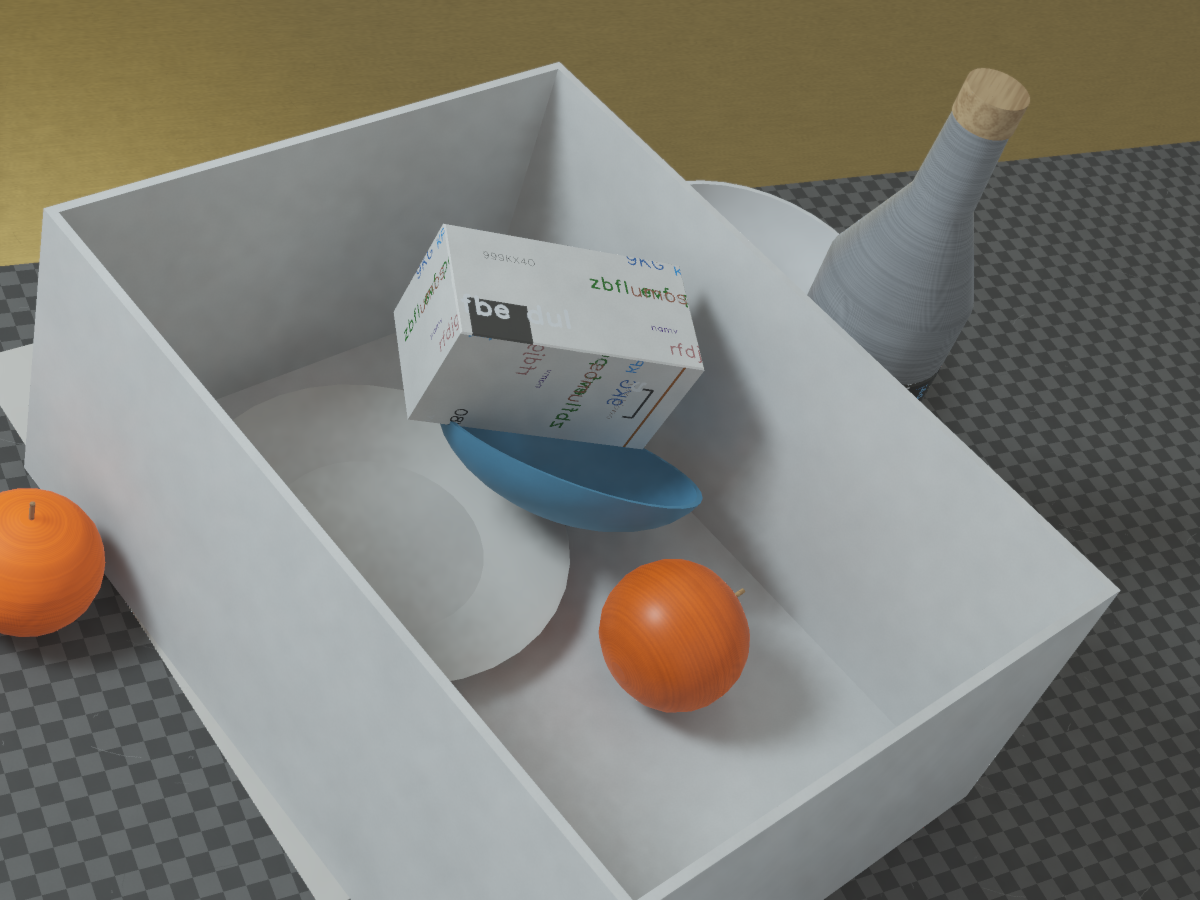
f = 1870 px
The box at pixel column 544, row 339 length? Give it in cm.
15.2cm
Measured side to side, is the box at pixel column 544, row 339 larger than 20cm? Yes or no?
no
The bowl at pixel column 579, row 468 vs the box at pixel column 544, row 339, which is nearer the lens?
the box
